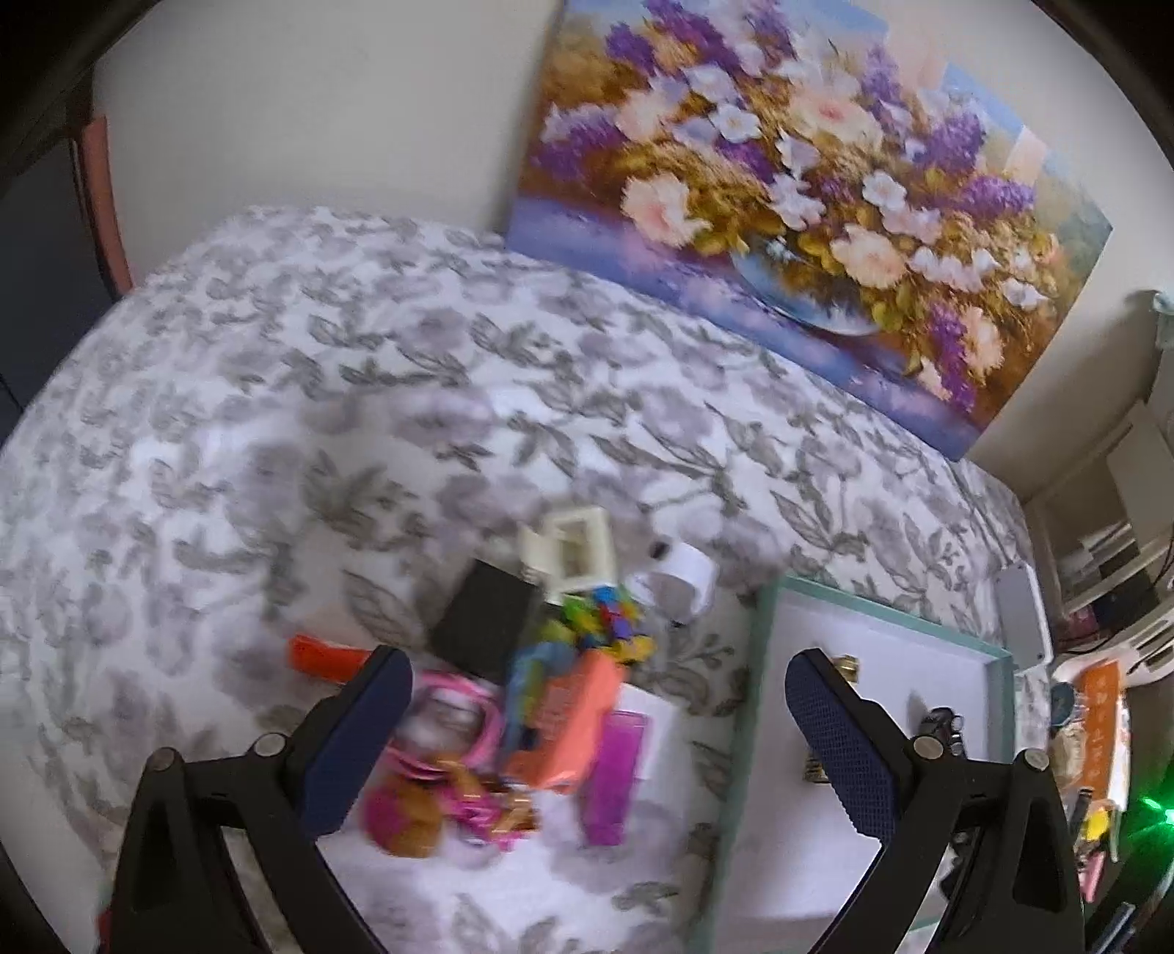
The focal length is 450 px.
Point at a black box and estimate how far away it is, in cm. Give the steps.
Position in the image: (489, 621)
Opposite edges: (448, 603), (519, 639)
Apparent size = sqrt((519 - 448)^2 + (639 - 603)^2) = 80 px
Physical size ≈ 3.8 cm
Depth = focal length * physical size / apparent size = 450 * 3.8 / 80 = 21.4 cm
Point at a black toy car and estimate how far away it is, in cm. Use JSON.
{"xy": [943, 727], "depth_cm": 21.8}
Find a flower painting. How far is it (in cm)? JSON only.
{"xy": [808, 184], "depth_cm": 28.8}
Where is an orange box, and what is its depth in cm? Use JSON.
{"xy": [573, 712], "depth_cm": 17.3}
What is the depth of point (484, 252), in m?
0.409
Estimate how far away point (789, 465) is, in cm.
33.5
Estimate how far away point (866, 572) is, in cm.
30.5
